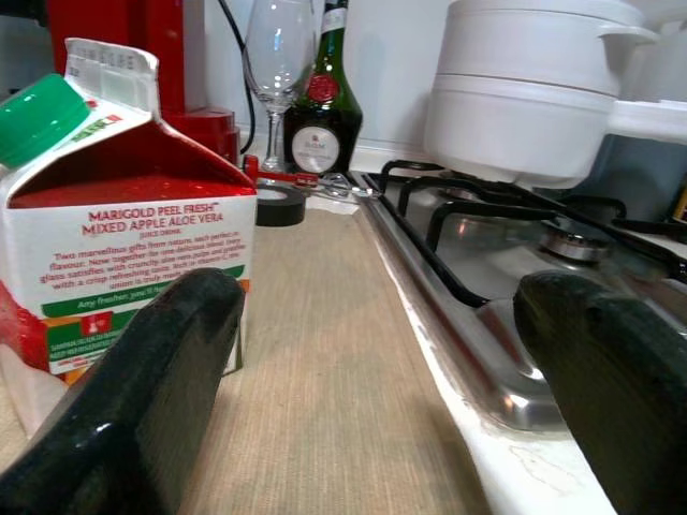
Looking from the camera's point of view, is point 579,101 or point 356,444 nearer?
point 356,444

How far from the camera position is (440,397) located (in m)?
0.17

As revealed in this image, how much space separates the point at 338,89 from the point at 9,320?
45.0 centimetres

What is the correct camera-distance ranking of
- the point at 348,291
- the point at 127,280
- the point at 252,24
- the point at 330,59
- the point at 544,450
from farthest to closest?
the point at 330,59
the point at 252,24
the point at 348,291
the point at 544,450
the point at 127,280

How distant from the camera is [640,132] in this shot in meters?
0.43

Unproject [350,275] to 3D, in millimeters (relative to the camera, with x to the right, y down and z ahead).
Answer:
(5, 15, 274)

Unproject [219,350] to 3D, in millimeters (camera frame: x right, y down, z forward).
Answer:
(-25, 20, 87)

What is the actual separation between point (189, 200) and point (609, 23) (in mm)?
422

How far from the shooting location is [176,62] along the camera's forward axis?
41.3cm

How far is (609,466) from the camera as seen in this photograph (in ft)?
0.24

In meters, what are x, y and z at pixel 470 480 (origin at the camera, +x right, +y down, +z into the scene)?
(0.039, 0.069, 0.129)

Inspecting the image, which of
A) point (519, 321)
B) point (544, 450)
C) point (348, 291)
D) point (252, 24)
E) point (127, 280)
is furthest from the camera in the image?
point (252, 24)

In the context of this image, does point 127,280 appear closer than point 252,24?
Yes

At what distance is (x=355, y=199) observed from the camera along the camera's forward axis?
0.46 m

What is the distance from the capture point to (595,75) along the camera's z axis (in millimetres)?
396

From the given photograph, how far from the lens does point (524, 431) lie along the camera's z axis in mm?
156

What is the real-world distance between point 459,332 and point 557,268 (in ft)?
0.48

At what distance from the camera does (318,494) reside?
0.12m

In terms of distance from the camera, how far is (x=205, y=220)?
0.14m

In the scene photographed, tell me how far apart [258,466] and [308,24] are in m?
0.47

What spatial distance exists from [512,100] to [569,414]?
1.267 feet

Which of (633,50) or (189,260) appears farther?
(633,50)

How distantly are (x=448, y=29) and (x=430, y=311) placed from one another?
0.36 metres
